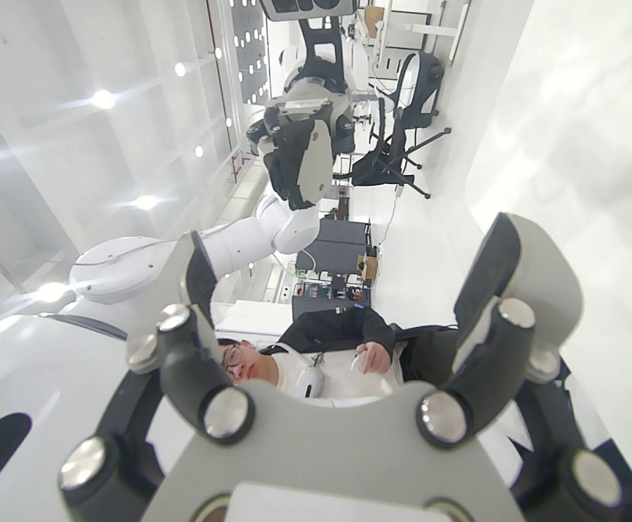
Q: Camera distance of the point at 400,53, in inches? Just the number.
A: 108.7
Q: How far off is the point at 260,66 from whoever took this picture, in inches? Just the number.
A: 222.0
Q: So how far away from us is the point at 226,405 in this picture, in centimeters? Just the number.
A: 6.5
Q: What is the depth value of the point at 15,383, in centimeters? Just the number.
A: 27.4
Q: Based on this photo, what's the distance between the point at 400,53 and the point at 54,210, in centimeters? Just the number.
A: 452.9
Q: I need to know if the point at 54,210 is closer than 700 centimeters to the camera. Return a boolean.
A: True
